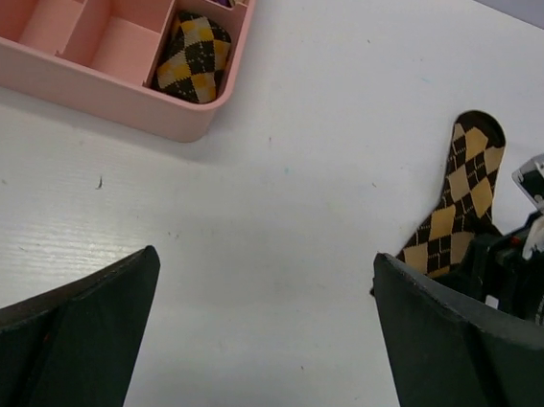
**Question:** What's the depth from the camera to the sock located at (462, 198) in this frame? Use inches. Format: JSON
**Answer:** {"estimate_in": 17.6}

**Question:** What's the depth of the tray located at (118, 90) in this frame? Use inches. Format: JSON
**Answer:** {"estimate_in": 10.9}

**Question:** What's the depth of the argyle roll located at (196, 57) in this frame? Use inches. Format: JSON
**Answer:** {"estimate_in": 12.5}

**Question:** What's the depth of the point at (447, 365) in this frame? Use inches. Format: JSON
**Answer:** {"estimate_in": 3.3}

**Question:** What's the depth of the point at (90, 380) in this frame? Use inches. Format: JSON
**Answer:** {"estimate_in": 3.8}

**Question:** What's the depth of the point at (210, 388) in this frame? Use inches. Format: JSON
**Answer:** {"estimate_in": 12.1}

